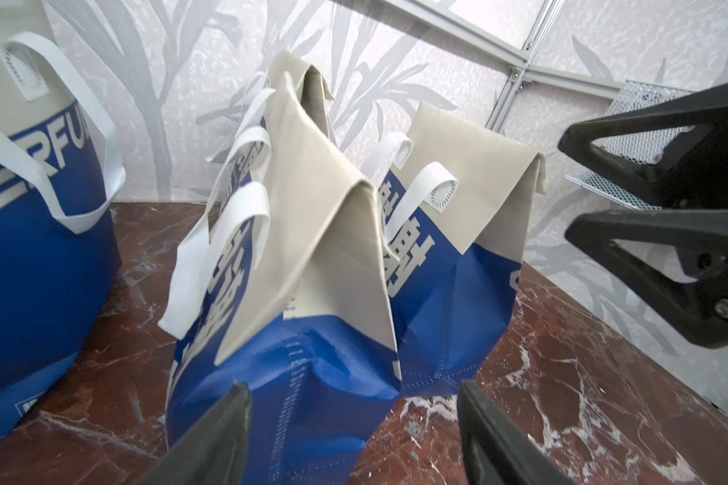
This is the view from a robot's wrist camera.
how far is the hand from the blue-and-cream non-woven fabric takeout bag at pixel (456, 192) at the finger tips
The straight-line distance between the gripper tips and the blue-and-cream non-woven fabric takeout bag at pixel (456, 192) is 0.168m.
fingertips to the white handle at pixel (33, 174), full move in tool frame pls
Your fingertips get to the white handle at pixel (33, 174) if you move the hand 0.192m to the left, 0.049m up and 0.100m forward.
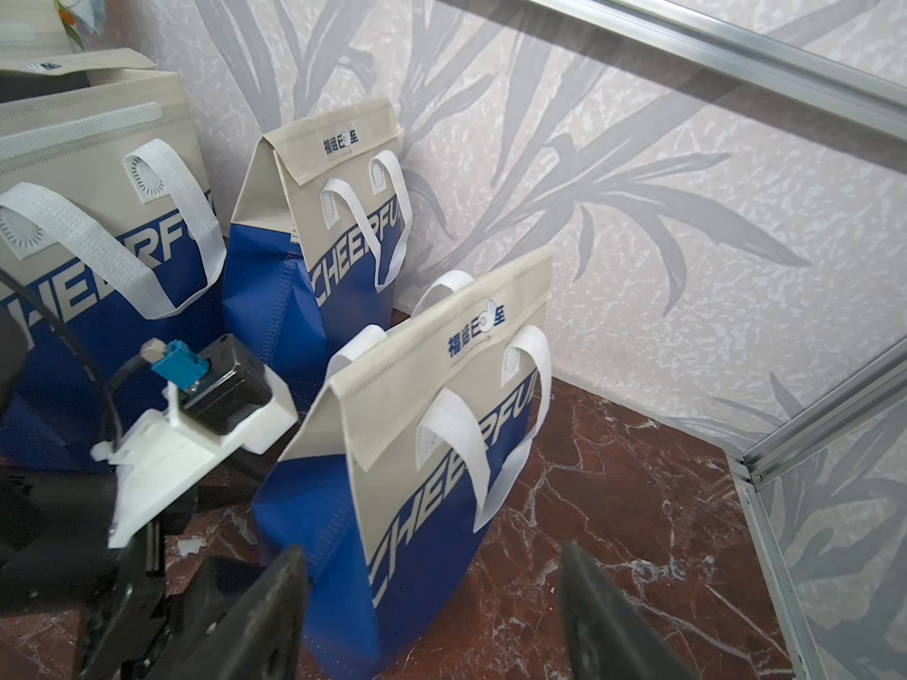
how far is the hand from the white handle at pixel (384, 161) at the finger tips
The straight-line distance between the gripper tips and the white handle at pixel (384, 161) is 0.357m.
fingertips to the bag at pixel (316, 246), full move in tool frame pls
Your fingertips get to the bag at pixel (316, 246) if you move the hand 0.094m to the left, 0.015m up and 0.243m forward.
